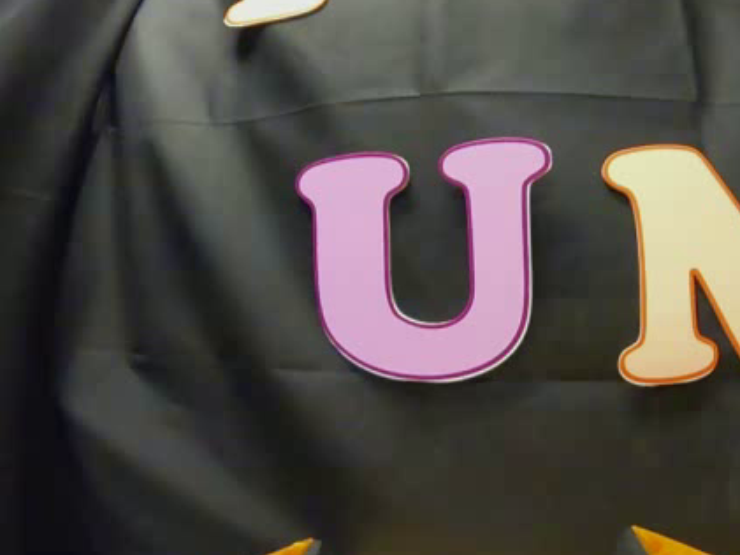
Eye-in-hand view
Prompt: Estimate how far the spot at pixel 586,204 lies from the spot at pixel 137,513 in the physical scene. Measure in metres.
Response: 0.753

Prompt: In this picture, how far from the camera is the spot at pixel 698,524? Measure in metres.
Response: 0.518

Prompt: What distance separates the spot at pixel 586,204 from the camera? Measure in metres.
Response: 0.595

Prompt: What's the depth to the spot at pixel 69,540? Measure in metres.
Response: 0.679

